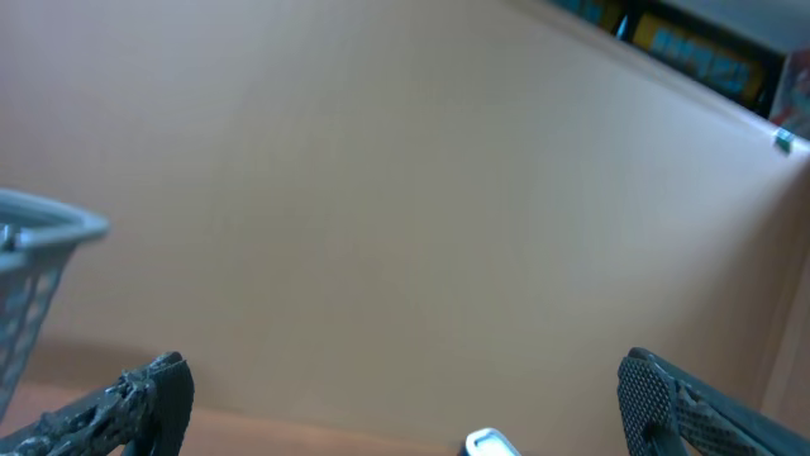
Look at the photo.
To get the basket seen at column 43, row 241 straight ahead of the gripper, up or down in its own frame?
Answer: down
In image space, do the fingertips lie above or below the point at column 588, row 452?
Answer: above
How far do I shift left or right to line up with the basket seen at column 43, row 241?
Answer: 225 millimeters left
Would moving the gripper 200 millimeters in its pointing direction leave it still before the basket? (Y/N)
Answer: N
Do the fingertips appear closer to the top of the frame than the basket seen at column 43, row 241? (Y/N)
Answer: N
